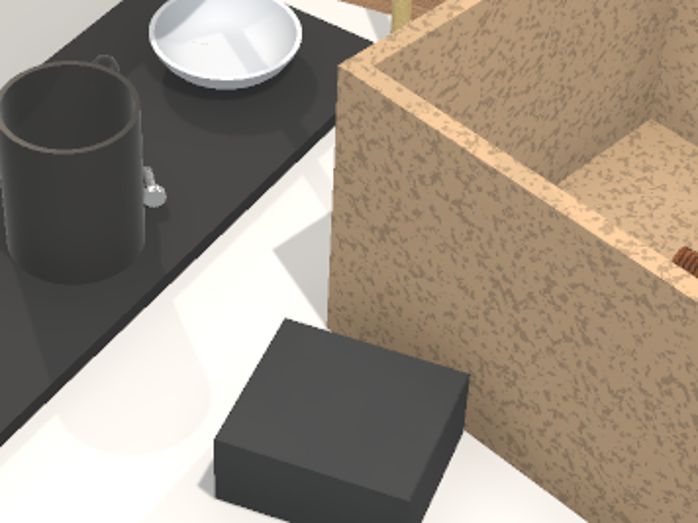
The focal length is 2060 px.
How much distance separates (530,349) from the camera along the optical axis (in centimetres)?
92.6

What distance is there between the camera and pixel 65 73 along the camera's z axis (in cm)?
103.6

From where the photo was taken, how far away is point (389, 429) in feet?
3.08

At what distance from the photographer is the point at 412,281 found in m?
0.97

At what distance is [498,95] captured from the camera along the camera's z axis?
3.360ft

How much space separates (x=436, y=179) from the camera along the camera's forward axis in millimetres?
914

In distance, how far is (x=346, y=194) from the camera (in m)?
0.97

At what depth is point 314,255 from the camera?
108.1 centimetres

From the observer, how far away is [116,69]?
42.11 inches
